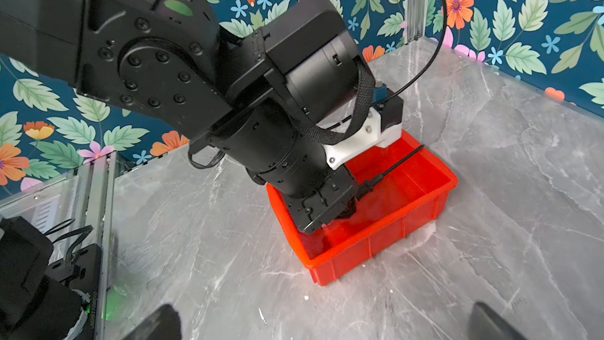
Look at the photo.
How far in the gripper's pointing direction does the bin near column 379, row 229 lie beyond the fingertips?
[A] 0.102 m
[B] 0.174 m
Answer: B
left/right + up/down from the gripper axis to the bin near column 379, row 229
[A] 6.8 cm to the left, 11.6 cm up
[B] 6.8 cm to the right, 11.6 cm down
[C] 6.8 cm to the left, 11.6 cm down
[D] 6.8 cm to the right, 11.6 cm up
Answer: B
